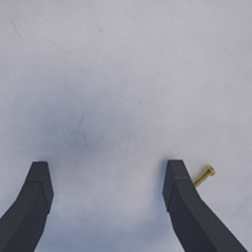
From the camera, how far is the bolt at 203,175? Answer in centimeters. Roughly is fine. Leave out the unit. 14
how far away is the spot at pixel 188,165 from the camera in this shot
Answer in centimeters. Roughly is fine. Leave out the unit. 14
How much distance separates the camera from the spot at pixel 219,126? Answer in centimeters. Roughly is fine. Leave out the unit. 13
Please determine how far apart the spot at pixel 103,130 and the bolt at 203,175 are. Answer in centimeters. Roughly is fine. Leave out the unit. 7
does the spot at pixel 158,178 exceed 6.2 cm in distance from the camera Yes.
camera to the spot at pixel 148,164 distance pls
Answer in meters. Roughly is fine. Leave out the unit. 0.14
